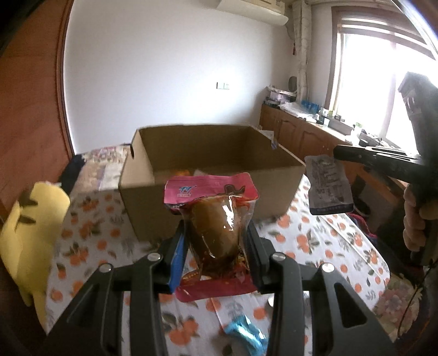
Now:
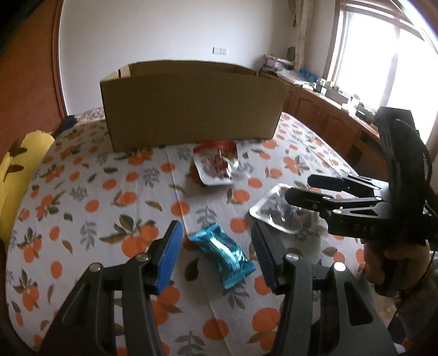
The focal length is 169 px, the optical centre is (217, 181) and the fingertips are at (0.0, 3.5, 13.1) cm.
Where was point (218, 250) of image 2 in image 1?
[245, 338]
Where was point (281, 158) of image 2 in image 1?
[295, 238]
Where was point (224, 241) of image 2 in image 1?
[250, 331]
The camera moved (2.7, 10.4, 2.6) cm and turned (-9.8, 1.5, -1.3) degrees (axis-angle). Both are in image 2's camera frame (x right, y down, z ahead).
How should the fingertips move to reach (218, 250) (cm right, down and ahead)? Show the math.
Same point in image 1: (245, 338)
Lens distortion: too large to triangulate
Depth by eye: about 13.5 cm
Right of the camera: about 0.0 cm
Down from the camera: about 5.9 cm
From the fingertips = (right, down, depth) - fingertips = (0.0, 5.9, 13.5) - (0.0, 3.5, 13.1) = (0.0, 2.4, 0.4) cm
Between the fingers? no
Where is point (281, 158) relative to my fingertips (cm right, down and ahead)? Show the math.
Same point in image 1: (295, 238)
Lens distortion: too large to triangulate
Depth by eye: about 28.6 cm
Right of the camera: about 11.5 cm
Down from the camera: about -4.0 cm
From the fingertips = (right, down, depth) - fingertips = (11.5, -4.0, 28.6) - (0.0, 3.5, 13.1) = (11.5, -7.5, 15.5) cm
Between the fingers? no
